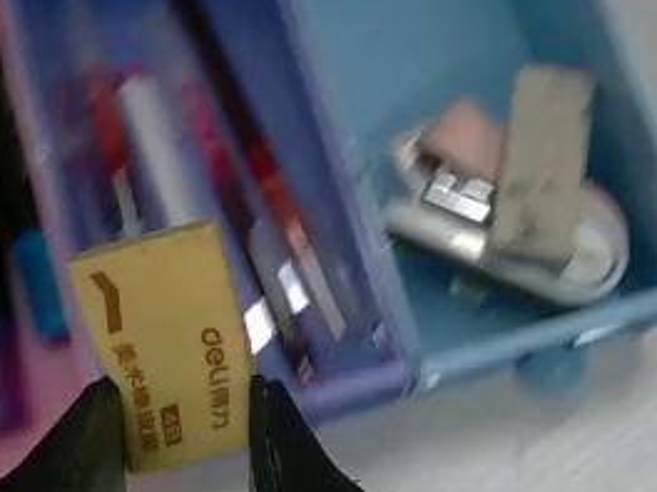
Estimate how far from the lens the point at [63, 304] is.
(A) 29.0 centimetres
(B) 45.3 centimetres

A

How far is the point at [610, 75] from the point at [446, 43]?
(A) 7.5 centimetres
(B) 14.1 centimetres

A

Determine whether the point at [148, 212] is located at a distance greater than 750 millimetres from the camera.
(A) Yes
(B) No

B

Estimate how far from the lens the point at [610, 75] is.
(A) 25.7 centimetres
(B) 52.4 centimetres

A

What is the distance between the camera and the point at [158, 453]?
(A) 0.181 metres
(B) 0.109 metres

B

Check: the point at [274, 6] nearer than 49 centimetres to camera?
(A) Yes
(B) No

A

